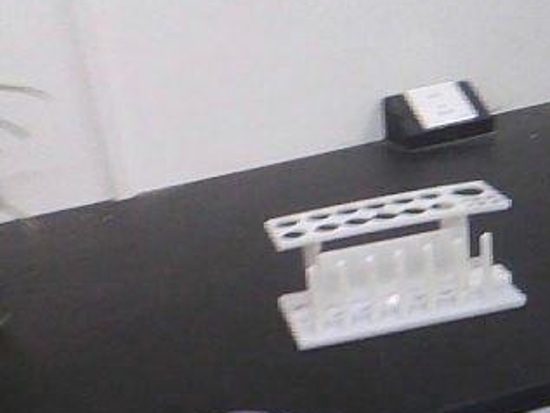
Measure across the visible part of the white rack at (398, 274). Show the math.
Real size: about 13.0 cm
Endpoints: (384, 199), (408, 328)
Apparent size = sqrt((408 - 384)^2 + (328 - 199)^2) = 131 px
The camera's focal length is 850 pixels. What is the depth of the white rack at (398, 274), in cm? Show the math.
Depth = focal length * real size / apparent size = 850 * 13.0 / 131 = 84.4 cm
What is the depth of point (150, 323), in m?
0.884
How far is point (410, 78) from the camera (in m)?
1.362
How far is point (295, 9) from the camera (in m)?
1.272
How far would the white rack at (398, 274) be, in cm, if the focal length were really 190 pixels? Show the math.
Depth = focal length * real size / apparent size = 190 * 13.0 / 131 = 18.9 cm
